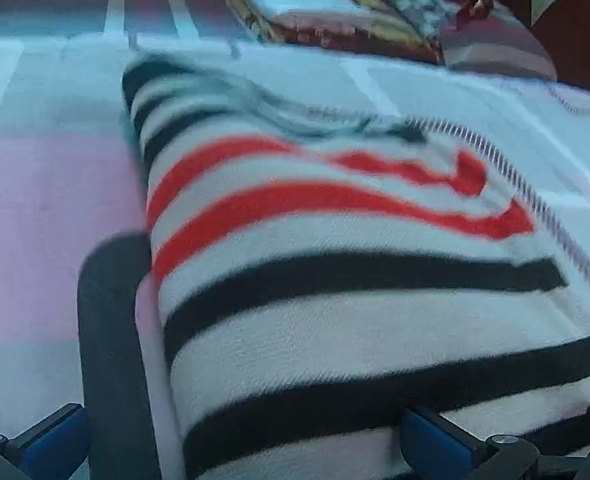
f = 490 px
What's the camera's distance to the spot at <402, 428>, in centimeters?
13.6
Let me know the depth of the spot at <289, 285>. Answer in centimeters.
16.6
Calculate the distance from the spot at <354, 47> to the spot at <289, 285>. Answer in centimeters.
126.4
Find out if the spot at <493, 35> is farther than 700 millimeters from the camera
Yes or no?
Yes
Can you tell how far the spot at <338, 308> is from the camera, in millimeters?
165
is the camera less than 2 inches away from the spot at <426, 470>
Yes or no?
No
